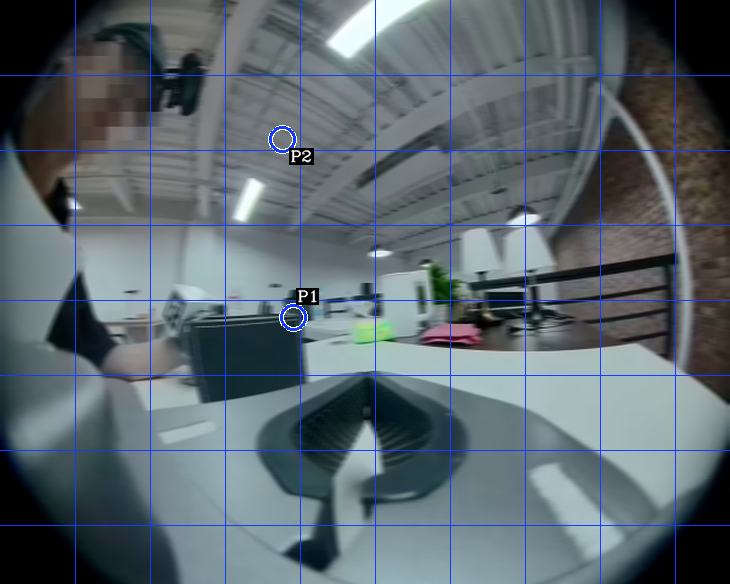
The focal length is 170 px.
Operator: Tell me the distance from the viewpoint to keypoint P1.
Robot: About 0.13 m.
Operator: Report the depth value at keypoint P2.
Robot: About 1.72 m.
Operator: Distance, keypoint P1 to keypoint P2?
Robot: About 2.74 m.
